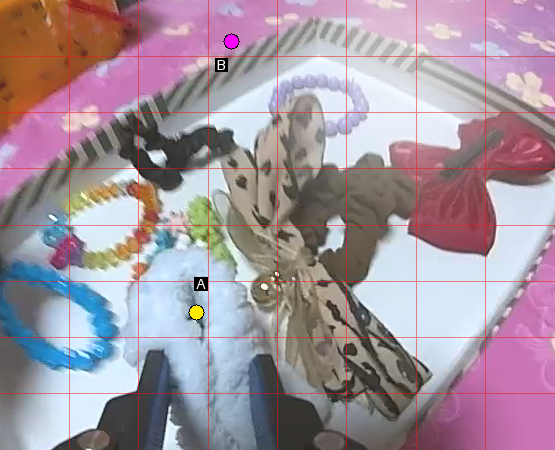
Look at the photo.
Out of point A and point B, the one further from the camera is point B.
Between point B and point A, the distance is 31.5 cm.
